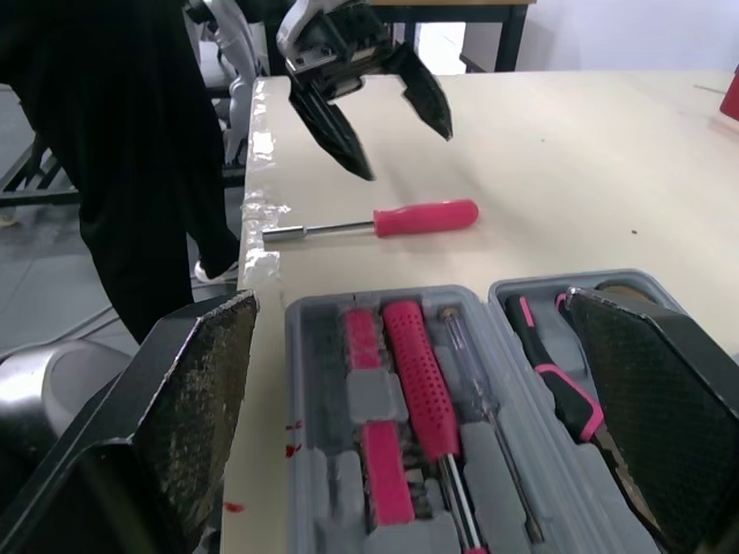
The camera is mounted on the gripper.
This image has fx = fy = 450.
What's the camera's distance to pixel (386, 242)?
36.6 centimetres
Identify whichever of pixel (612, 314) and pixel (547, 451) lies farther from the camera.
Pixel (547, 451)
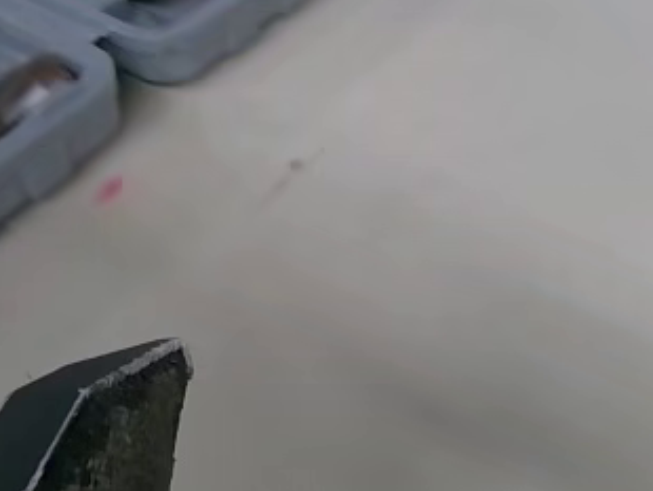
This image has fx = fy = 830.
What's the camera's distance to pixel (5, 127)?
21.4 centimetres
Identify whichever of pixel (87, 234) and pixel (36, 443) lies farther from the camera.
Pixel (87, 234)
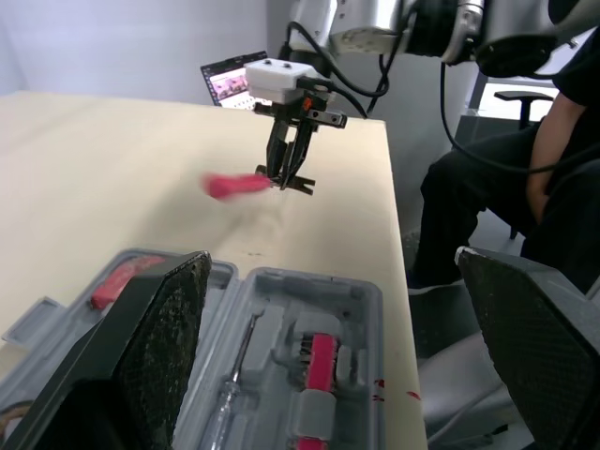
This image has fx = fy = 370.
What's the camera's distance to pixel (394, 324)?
30.3 centimetres
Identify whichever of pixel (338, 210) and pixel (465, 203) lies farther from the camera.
Pixel (465, 203)
